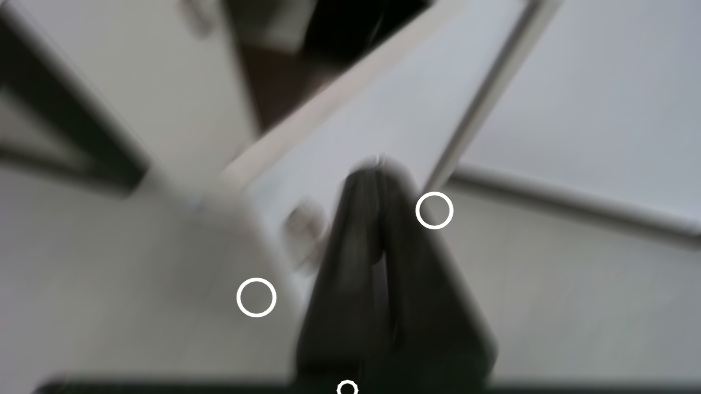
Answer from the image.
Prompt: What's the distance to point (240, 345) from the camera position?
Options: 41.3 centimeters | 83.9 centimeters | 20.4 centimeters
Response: 83.9 centimeters

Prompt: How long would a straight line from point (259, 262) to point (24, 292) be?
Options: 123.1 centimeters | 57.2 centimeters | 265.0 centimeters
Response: 57.2 centimeters

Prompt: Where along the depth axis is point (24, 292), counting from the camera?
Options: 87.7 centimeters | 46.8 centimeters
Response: 87.7 centimeters

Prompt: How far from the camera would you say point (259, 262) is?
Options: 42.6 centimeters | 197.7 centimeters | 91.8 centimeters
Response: 91.8 centimeters

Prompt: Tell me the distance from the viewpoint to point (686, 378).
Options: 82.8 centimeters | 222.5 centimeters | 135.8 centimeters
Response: 82.8 centimeters

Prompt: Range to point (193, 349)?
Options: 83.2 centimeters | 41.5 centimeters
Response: 83.2 centimeters

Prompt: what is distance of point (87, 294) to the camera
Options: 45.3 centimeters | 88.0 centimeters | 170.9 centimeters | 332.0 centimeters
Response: 88.0 centimeters

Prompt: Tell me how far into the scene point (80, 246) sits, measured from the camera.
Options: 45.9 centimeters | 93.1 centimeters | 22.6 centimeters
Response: 93.1 centimeters

